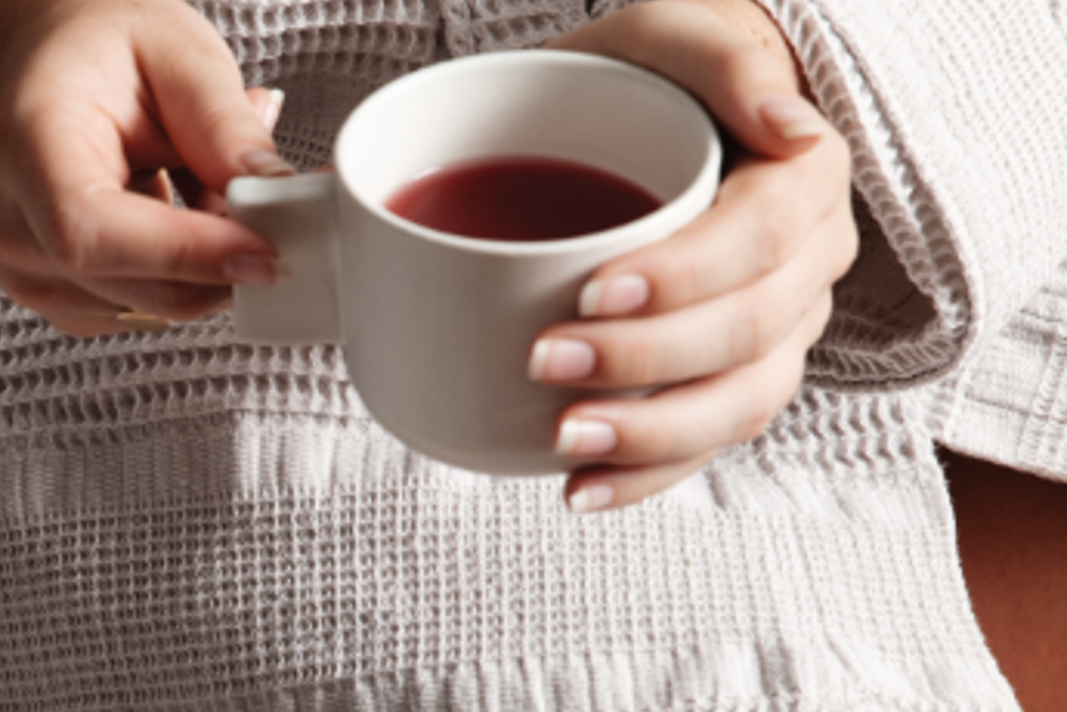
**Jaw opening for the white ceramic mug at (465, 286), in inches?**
3.5 in

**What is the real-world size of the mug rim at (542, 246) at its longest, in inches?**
3.3 in

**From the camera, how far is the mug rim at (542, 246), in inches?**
21.1 in

